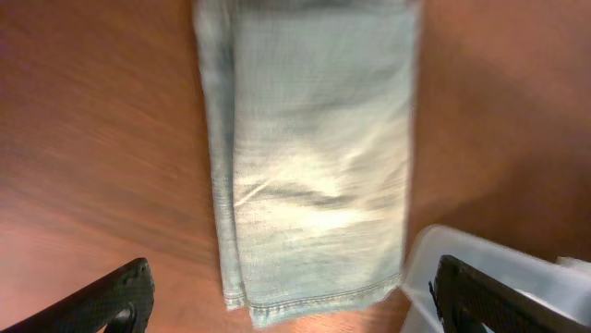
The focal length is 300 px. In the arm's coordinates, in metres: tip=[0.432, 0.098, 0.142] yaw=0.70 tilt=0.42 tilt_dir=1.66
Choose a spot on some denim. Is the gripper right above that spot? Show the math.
Denim: at (307, 61)
Going straight down, the gripper lands at: (249, 191)
Gap right in the image: about 0.041 m
Gap up in the image: about 0.097 m
Image right, in the arm's axes = (cos(yaw), sin(yaw)) = (cos(0.70), sin(0.70)) = (0.765, 0.644)
Image up, in the arm's axes = (-sin(yaw), cos(yaw)) = (-0.644, 0.765)
Move = gap right * image right + gap up * image up = 0.041 * (0.765, 0.644) + 0.097 * (-0.644, 0.765) = (-0.031, 0.101) m
Target = tip + move = (0.432, 0.098) + (-0.031, 0.101) = (0.401, 0.199) m
Distance to move = sqrt((-0.031)^2 + 0.101^2) = 0.106 m
Lined up (within 0.02 m)? 0.106 >= 0.02, so no
